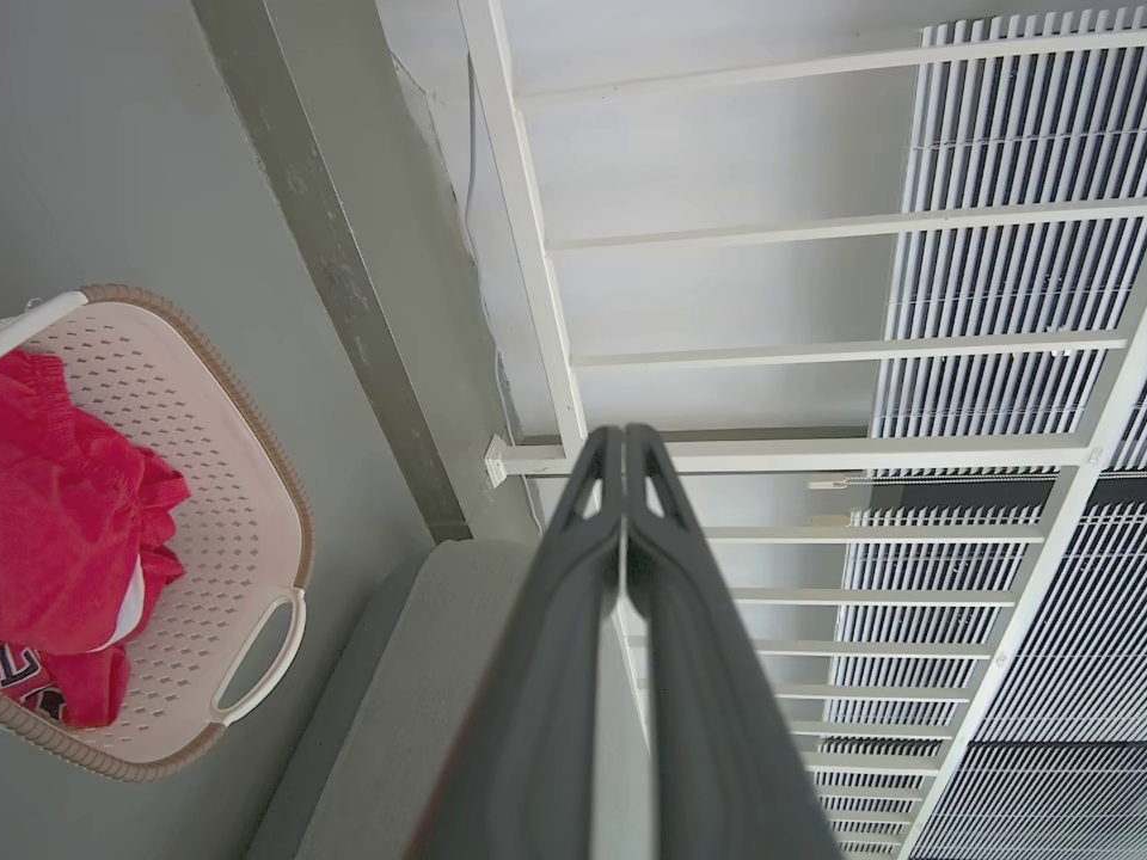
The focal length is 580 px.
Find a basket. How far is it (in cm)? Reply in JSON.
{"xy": [148, 374], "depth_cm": 41.1}
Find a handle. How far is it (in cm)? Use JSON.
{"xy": [222, 714], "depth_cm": 40.2}
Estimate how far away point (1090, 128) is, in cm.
67.0
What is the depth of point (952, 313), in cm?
82.0
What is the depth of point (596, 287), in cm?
108.0
